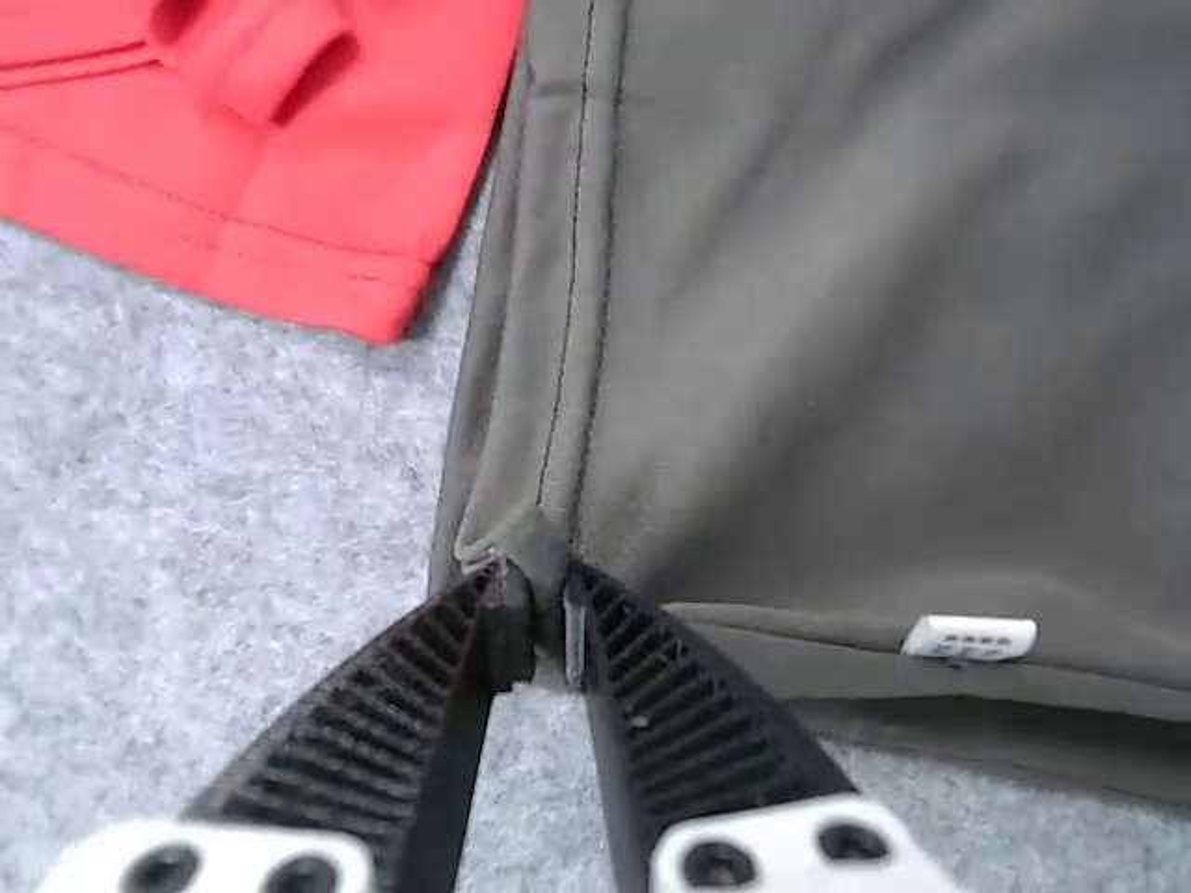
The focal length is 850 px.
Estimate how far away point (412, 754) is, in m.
0.088
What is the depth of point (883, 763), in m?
0.157
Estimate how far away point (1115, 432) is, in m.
0.154
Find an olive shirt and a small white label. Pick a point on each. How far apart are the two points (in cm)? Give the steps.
Olive shirt: at (838, 335), depth ≈ 15.3 cm
Small white label: at (970, 640), depth ≈ 14.6 cm
Offset across the image ≈ 5.7 cm
Depth offset = 15.3 − 14.6 = 0.7 cm
Total distance = √(offset across the image² + depth offset²) = √(5.7² + 0.7²) = 5.7 cm
